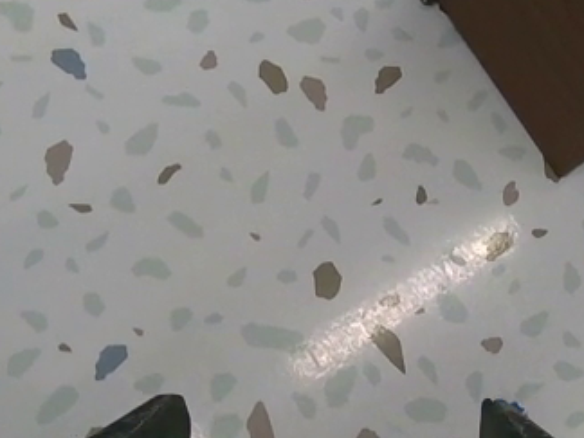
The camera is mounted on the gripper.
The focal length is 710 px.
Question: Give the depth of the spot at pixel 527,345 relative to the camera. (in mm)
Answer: Roughly 342 millimeters.

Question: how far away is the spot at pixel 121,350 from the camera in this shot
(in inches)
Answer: Its depth is about 13.3 inches.

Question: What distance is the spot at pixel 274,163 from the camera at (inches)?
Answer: Looks like 14.5 inches.

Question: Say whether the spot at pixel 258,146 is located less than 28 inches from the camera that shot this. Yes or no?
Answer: Yes

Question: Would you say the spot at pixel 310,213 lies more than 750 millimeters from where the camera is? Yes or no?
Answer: No

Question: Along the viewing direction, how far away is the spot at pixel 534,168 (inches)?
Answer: It's 14.6 inches away.

